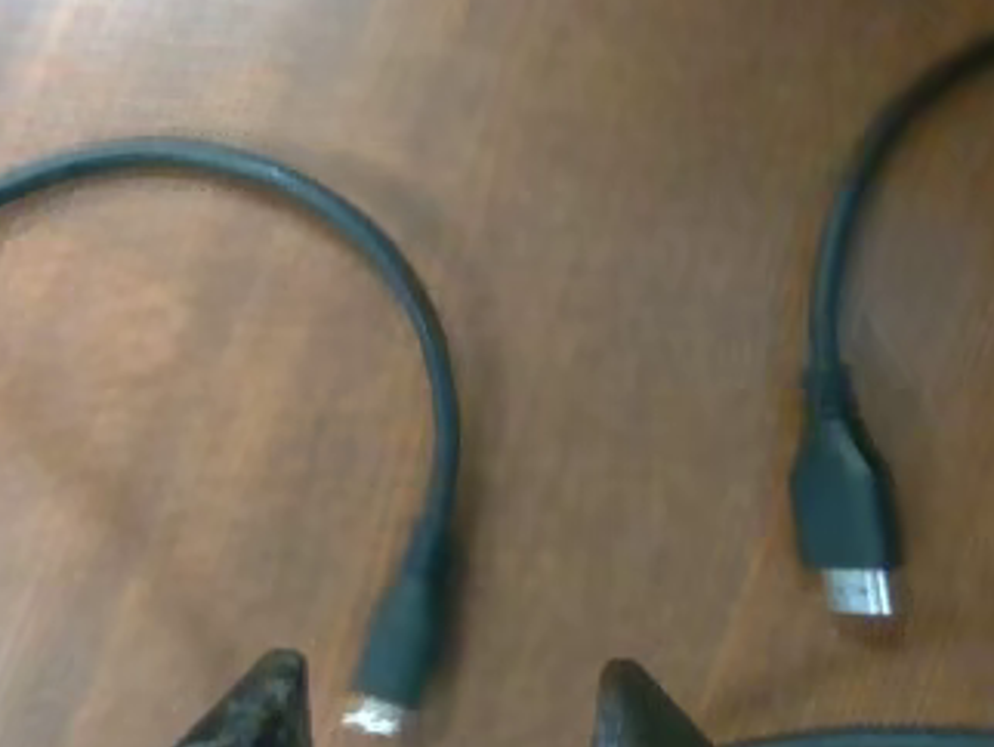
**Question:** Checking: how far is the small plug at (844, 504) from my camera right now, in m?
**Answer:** It's about 0.215 m away.

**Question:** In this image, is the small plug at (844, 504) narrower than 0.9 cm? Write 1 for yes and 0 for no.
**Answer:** 0

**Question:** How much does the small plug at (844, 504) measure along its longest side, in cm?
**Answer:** Somewhere around 5.4 cm.

